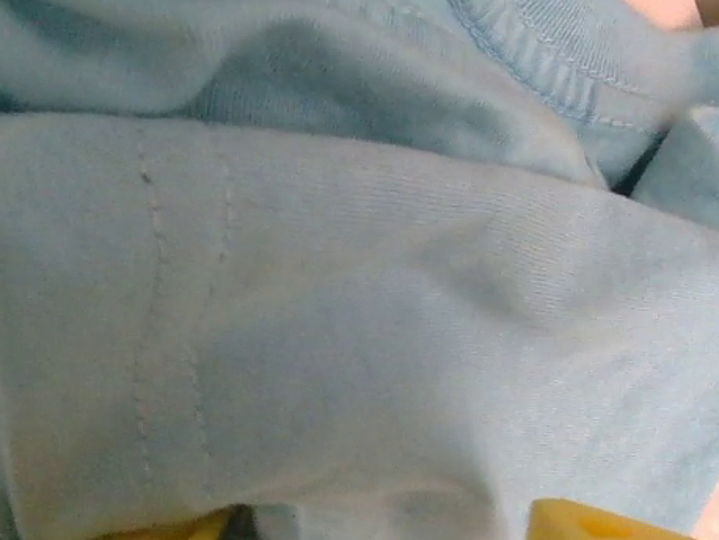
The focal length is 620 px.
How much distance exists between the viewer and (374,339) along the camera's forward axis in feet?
0.268

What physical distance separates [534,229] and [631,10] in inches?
2.59

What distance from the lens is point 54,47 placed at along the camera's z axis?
0.064 m

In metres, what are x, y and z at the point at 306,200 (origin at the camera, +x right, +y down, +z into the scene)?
(-0.006, -0.008, 0.073)

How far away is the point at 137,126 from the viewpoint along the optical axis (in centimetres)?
7.0

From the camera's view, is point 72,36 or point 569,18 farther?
point 569,18

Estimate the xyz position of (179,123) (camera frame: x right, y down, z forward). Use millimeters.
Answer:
(-20, -17, 72)

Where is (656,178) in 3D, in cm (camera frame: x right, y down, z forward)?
(6.6, -2.0, 13.5)

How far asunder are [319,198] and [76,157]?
2.6cm

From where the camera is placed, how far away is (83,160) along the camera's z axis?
66 mm

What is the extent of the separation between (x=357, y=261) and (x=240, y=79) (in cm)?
2.7

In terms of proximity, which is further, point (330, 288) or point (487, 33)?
point (487, 33)

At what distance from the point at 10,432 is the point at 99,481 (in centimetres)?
1.2

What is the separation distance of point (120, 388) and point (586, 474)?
0.101 m

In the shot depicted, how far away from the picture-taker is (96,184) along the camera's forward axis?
66 mm

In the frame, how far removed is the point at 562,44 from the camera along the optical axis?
4.53 inches

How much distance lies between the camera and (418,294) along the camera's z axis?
86mm

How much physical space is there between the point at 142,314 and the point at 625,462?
116 mm

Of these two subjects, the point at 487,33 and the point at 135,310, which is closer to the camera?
the point at 135,310

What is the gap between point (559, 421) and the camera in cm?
11.6

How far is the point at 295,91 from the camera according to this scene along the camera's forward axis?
85 mm
